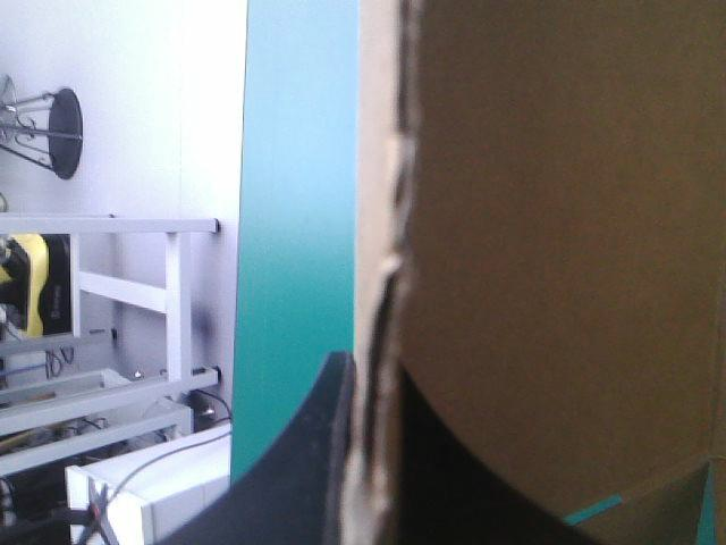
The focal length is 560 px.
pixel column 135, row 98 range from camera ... 2.459 m
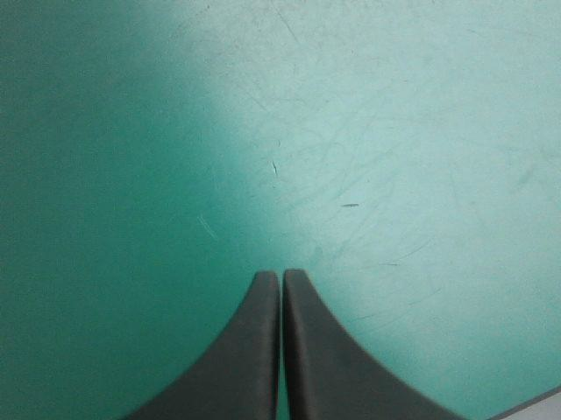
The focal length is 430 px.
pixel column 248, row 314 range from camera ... 0.091 m
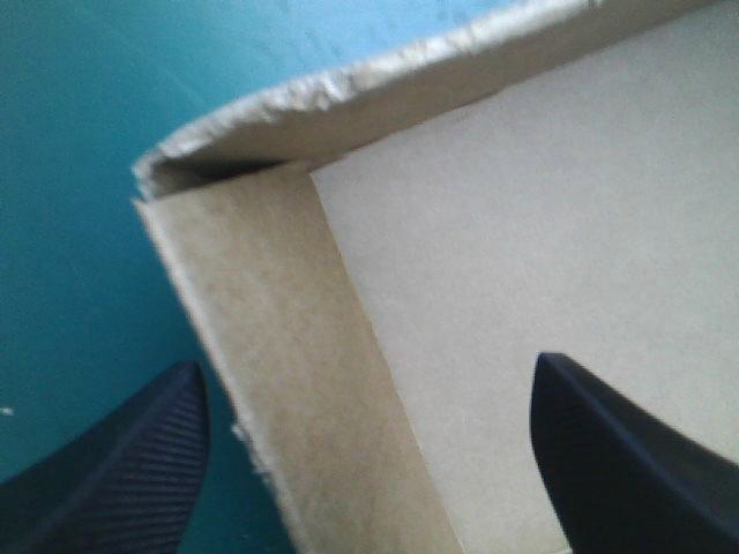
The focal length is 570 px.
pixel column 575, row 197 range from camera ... 0.211 m
